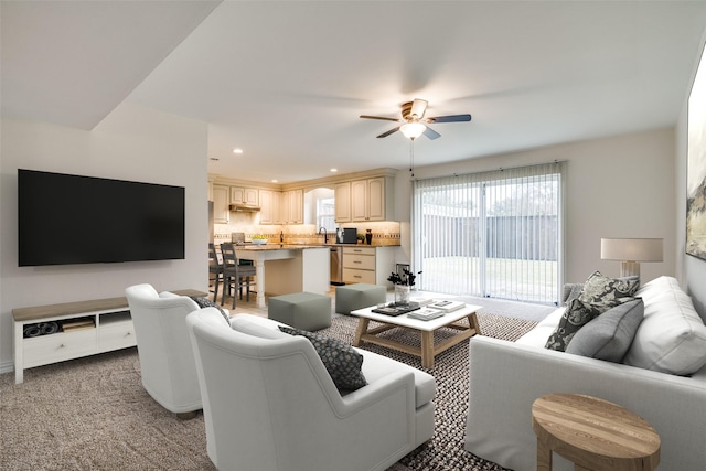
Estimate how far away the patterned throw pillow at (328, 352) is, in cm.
143.7
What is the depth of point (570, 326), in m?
1.690
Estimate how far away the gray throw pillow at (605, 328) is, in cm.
149.3
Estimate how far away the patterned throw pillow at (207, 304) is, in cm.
207.2
